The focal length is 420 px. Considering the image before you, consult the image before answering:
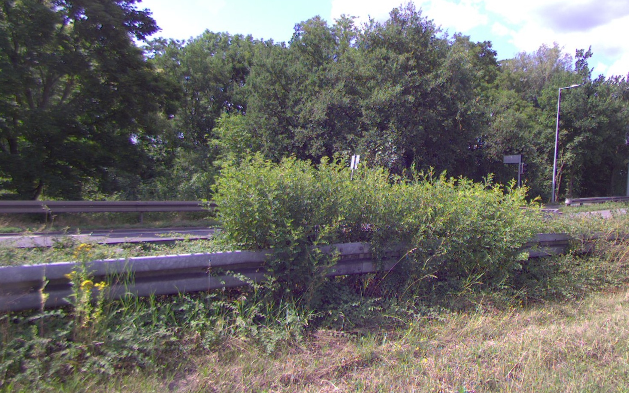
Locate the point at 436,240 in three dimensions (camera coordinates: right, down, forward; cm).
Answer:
(124, 42, 419)

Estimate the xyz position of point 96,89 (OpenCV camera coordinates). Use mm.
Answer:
(-6708, -3196, 13785)

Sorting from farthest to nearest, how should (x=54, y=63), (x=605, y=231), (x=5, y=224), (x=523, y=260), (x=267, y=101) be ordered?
(x=267, y=101) → (x=54, y=63) → (x=5, y=224) → (x=605, y=231) → (x=523, y=260)

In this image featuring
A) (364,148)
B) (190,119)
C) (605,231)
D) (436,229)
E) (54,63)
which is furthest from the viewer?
(190,119)

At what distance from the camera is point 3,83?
502 inches

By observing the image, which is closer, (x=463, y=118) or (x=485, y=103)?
(x=463, y=118)

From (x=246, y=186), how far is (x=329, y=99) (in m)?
18.6

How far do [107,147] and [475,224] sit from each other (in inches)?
582

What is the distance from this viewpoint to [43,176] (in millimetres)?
14724

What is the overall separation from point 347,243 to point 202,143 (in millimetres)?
32118

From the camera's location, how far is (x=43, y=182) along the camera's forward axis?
1461 cm

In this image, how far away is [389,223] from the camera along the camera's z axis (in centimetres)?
427

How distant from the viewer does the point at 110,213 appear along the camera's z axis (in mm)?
14027

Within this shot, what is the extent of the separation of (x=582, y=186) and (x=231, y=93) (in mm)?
39012

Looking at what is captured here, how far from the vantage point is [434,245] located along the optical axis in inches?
172

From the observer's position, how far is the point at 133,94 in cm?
1634

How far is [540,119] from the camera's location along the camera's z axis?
36.3m

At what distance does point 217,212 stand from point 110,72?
39.5 ft

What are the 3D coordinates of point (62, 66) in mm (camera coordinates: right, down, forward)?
(-7522, -3762, 13492)

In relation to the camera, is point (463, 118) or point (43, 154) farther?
point (463, 118)

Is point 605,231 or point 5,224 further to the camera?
point 5,224

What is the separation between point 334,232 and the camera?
12.9ft

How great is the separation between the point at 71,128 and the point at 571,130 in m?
33.9
